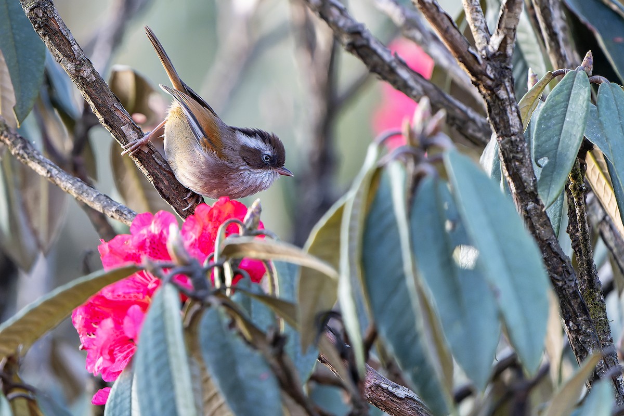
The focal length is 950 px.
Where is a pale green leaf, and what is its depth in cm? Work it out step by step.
Location: (504, 257)
Edges: (457, 152), (537, 365)
Size in the image = √((537 - 457)² + (365 - 152)²) = 228 px
Actual size ≈ 10.1 cm
Distance = focal length × actual size / size in the image = 950 × 10.1 / 228 = 42.1 cm
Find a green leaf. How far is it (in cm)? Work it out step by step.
Location: (355, 254)
Edges: (361, 375), (370, 145)
Size in the image = √((370 - 361)² + (375 - 145)²) = 230 px
Actual size ≈ 10.3 cm
Distance = focal length × actual size / size in the image = 950 × 10.3 / 230 = 42.5 cm
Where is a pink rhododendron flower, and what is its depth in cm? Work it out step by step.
Location: (137, 289)
Edges: (87, 368), (221, 197)
Size in the image = √((221 - 87)² + (368 - 197)²) = 217 px
Actual size ≈ 11.7 cm
Distance = focal length × actual size / size in the image = 950 × 11.7 / 217 = 51.2 cm
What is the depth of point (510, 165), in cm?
51.4
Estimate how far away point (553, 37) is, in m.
0.669
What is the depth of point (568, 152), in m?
0.504
